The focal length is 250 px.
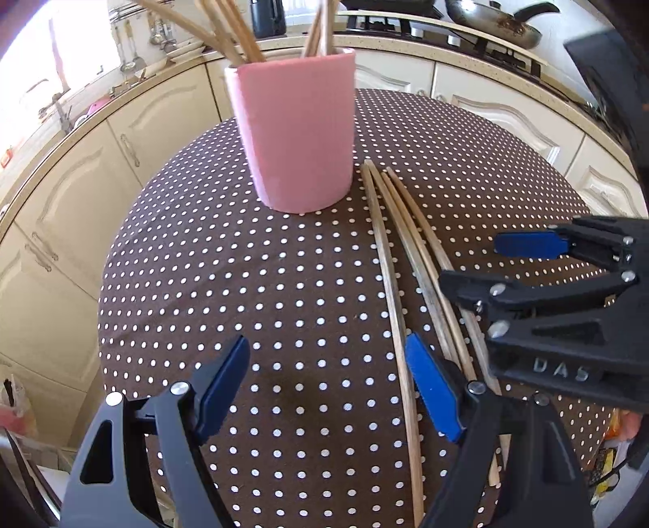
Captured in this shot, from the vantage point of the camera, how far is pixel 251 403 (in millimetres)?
109

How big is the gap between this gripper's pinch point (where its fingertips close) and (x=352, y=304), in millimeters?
23

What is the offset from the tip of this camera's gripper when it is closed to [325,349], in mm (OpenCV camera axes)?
(0, 5, -7)

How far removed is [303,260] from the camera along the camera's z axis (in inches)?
5.99

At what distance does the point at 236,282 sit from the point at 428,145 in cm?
22.7

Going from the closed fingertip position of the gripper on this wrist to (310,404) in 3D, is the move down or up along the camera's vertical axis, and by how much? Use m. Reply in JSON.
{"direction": "down", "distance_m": 0.030}

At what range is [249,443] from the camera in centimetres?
9.8

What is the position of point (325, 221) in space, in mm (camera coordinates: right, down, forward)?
(-1, -34, 168)

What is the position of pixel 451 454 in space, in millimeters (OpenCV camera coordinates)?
(63, 93, 90)

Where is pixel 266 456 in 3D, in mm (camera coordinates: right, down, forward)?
(-30, 90, 95)

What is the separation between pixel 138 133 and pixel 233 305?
2.688 ft

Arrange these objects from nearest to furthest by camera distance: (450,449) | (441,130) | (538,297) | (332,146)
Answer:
(538,297), (450,449), (332,146), (441,130)

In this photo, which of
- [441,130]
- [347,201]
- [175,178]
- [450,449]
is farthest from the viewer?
[441,130]

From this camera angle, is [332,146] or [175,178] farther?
[175,178]

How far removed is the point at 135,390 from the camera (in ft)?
0.354

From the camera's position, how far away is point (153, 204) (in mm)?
194

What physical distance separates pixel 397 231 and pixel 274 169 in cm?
9.0

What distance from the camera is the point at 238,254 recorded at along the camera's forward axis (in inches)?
6.18

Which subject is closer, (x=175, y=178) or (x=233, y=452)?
(x=233, y=452)

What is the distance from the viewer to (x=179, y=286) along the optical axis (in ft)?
0.477

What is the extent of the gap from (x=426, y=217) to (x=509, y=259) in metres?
0.071

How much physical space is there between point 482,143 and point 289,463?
0.358 meters

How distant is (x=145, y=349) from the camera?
122 millimetres

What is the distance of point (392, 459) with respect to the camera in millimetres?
92

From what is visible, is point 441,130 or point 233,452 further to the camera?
point 441,130

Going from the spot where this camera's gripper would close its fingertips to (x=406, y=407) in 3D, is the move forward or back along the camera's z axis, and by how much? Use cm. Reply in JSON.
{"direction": "back", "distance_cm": 2.5}

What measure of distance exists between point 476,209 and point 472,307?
115 mm
